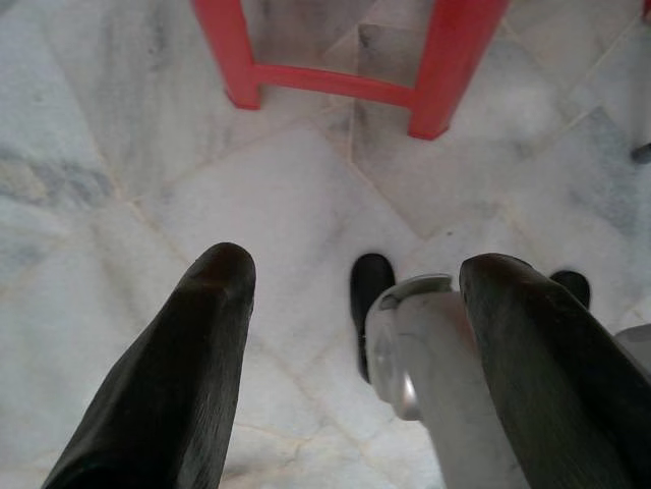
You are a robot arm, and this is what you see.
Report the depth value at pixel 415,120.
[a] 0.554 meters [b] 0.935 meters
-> a
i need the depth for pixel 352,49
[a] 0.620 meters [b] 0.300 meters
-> a
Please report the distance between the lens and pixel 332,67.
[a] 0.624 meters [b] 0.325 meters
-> a
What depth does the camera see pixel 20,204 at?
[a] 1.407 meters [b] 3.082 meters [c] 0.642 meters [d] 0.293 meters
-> c
